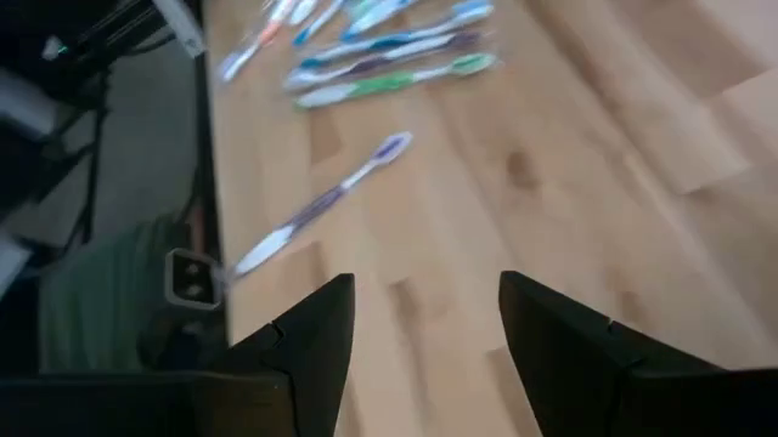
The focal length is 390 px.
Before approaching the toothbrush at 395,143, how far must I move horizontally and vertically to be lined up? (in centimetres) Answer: left 1.2 cm, then up 0.1 cm
